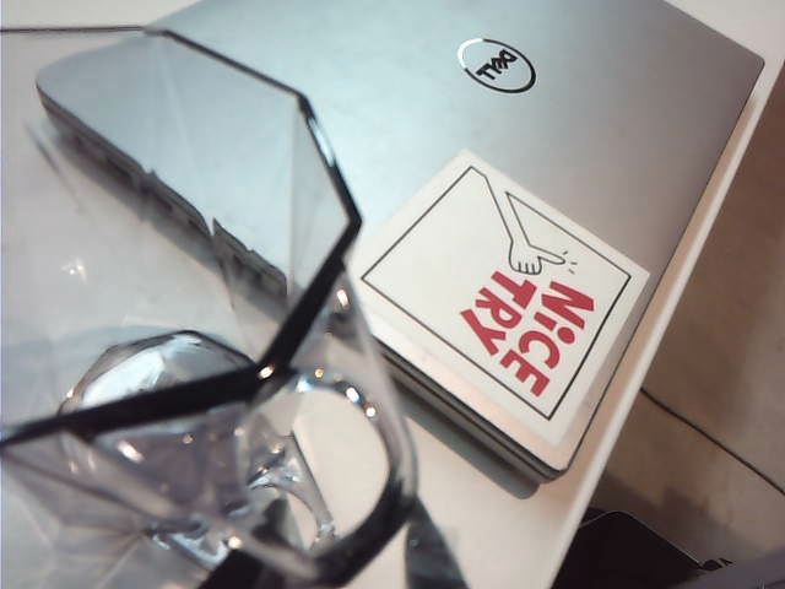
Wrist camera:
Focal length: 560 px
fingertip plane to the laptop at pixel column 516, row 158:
17 centimetres
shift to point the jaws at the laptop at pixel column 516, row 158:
6 centimetres right and 1 centimetre up
